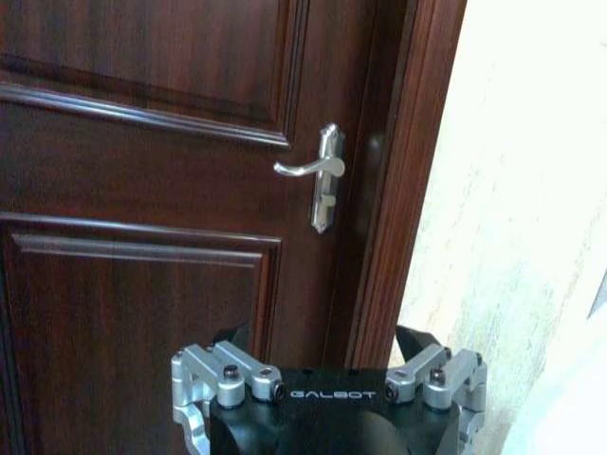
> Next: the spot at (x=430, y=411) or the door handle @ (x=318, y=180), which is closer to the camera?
the spot at (x=430, y=411)
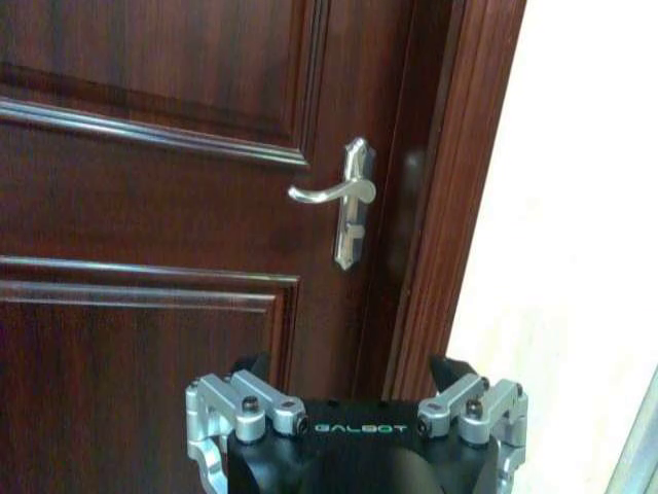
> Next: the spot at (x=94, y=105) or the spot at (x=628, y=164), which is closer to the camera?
the spot at (x=94, y=105)
